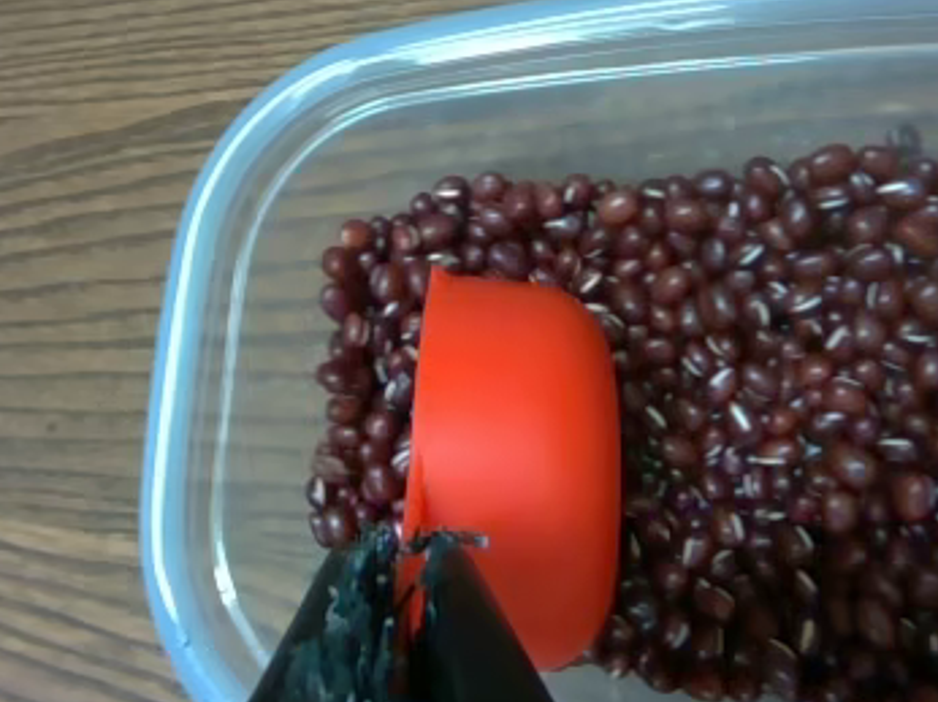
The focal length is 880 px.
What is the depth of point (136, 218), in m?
0.25
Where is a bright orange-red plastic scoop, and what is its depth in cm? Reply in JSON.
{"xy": [519, 456], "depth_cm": 12.5}
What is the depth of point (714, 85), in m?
0.13
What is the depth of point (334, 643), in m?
0.07
